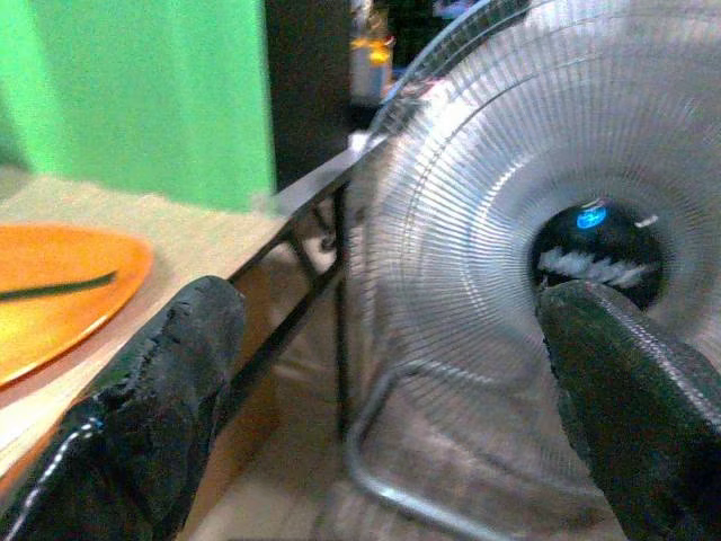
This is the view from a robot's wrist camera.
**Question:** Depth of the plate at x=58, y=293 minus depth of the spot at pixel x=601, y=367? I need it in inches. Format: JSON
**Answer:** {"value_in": 10.6}

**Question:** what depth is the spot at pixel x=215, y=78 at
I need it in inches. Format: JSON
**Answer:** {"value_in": 16.9}

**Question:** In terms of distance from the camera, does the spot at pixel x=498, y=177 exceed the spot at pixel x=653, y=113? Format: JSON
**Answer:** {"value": true}

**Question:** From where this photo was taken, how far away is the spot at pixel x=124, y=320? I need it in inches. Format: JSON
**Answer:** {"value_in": 12.9}

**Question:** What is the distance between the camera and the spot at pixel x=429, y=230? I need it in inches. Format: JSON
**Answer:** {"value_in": 13.9}

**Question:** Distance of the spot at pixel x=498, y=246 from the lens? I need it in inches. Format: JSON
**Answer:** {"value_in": 13.5}

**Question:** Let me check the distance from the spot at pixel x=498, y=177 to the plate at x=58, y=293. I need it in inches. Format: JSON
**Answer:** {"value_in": 13.4}

